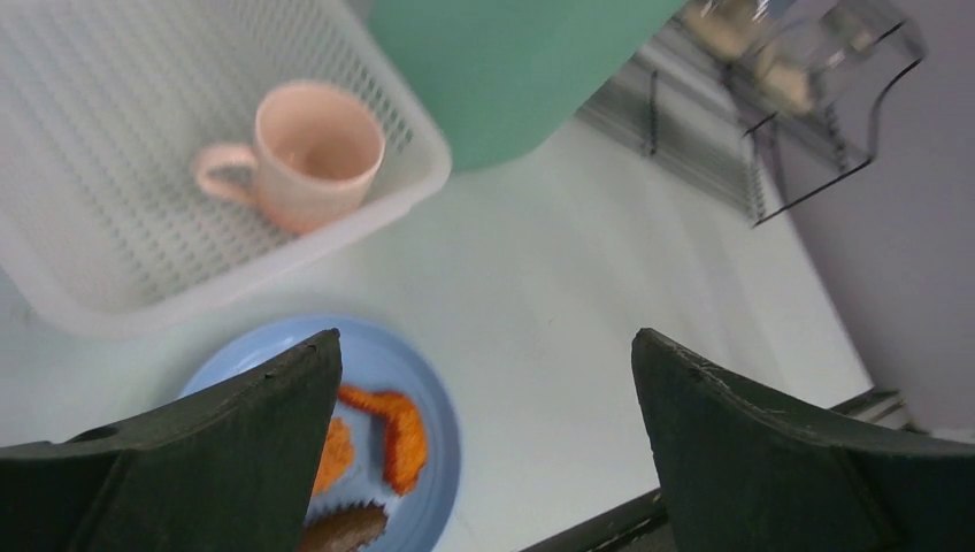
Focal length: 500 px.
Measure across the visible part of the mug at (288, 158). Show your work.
True size ≈ 10.7 cm
Edge pixels: (263, 214), (324, 82)
Size in pixels = √((324 - 263)² + (214 - 82)²) = 145 px
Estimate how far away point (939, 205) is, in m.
0.677
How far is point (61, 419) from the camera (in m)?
0.296
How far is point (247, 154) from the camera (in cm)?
32.6
